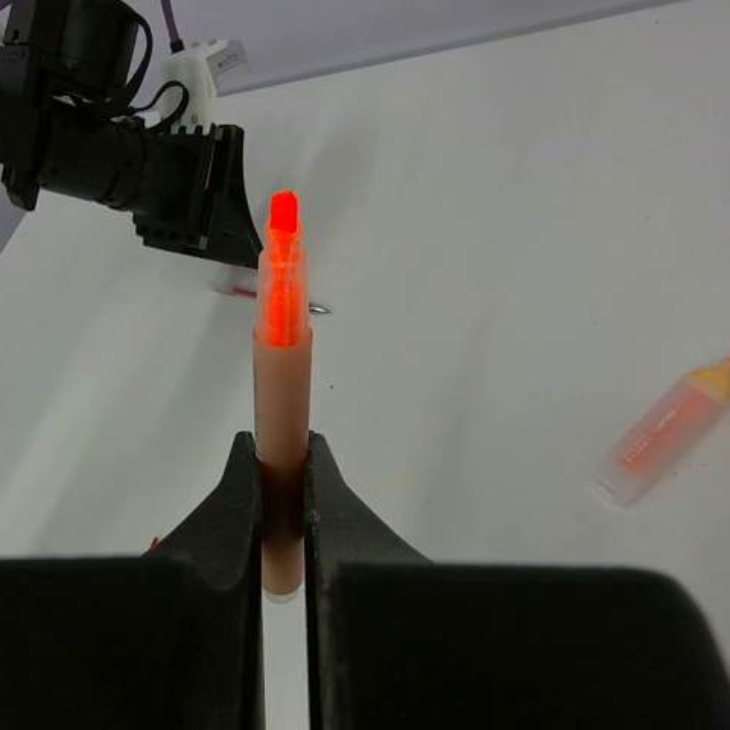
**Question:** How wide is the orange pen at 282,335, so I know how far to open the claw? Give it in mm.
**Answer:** 10

